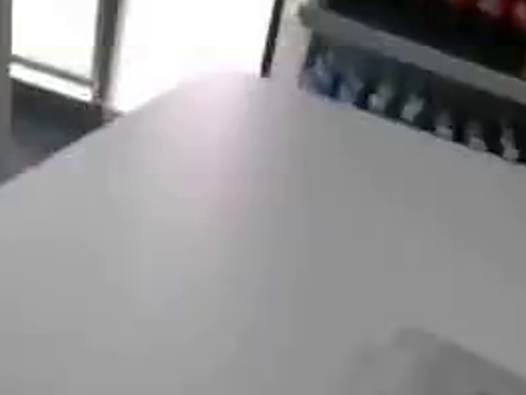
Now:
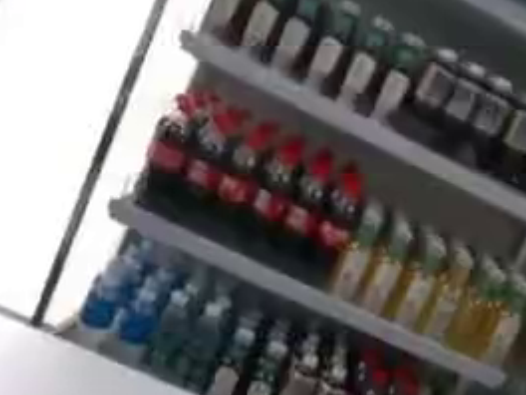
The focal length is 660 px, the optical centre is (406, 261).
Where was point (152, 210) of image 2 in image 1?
[340, 11]
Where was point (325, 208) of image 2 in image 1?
out of view
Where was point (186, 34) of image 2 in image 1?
out of view
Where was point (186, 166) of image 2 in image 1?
out of view
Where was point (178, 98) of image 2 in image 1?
out of view
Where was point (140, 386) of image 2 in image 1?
[416, 141]
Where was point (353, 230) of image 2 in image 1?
out of view
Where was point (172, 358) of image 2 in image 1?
hidden
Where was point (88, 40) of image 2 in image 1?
out of view
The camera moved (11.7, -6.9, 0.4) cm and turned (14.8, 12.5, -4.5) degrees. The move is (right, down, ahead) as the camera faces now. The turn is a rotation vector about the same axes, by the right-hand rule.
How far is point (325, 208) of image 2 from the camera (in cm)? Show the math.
Match in image 1: out of view, so can't triangulate
Estimated depth ≈ 134.5 cm
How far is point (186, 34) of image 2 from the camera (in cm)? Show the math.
Match in image 1: out of view, so can't triangulate
Estimated depth ≈ 125.7 cm
